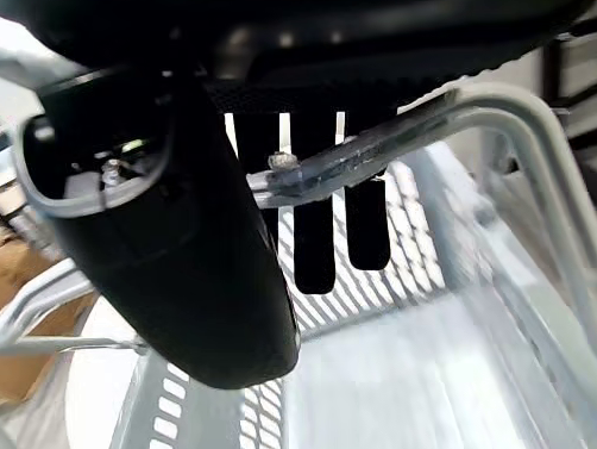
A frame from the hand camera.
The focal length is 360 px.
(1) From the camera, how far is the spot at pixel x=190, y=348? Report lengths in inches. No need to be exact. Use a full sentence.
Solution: The z-distance from the camera to the spot at pixel x=190, y=348 is 3 inches.
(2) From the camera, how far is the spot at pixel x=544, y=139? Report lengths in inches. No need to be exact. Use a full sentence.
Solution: The z-distance from the camera to the spot at pixel x=544, y=139 is 4 inches.
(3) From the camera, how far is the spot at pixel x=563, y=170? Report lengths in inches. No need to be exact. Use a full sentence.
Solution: The z-distance from the camera to the spot at pixel x=563, y=170 is 4 inches.
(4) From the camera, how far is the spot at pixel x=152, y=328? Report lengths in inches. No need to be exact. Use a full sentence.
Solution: The z-distance from the camera to the spot at pixel x=152, y=328 is 3 inches.
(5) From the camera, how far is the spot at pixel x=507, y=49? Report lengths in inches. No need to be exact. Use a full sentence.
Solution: The z-distance from the camera to the spot at pixel x=507, y=49 is 2 inches.
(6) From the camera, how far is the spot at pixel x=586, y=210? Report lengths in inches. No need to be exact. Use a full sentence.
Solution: The z-distance from the camera to the spot at pixel x=586, y=210 is 5 inches.
